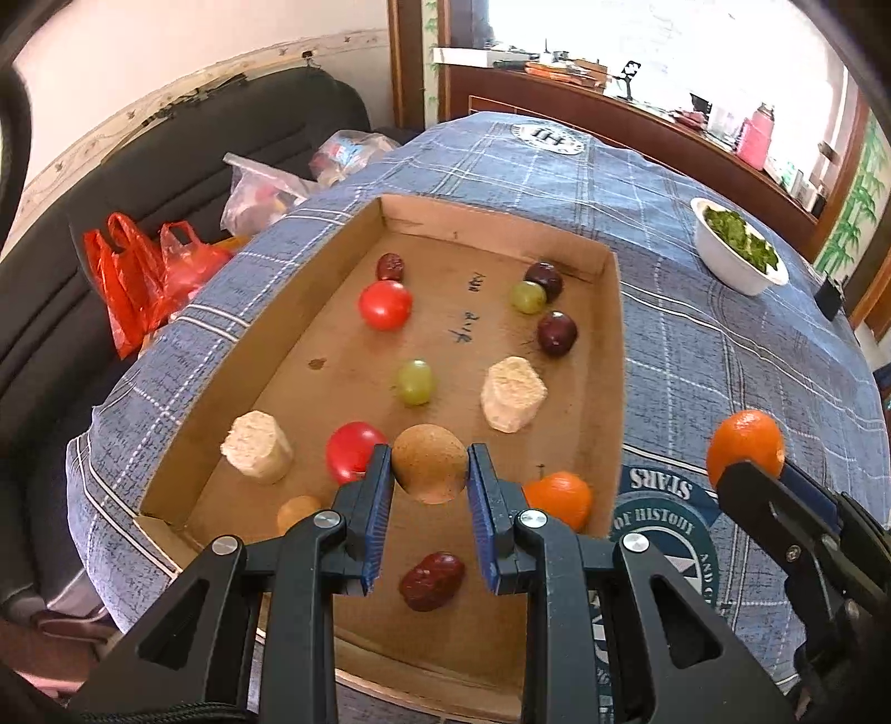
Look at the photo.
**Compared with the box at pixel (610,356), is the brown fruit at pixel (429,465) down or up in the picture? Answer in JSON.**
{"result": "down"}

**In comparison to the box at pixel (610,356), how is the brown fruit at pixel (429,465) placed relative to the camera: closer or farther? Answer in JSON.**
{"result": "closer"}

**With the box at pixel (610,356) as the goal, is the required motion of the brown fruit at pixel (429,465) to the left or to the right in the image? Answer in JSON.**
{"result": "right"}

**Does the brown fruit at pixel (429,465) have a width above 1 centimeter? Answer in JSON.**
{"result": true}

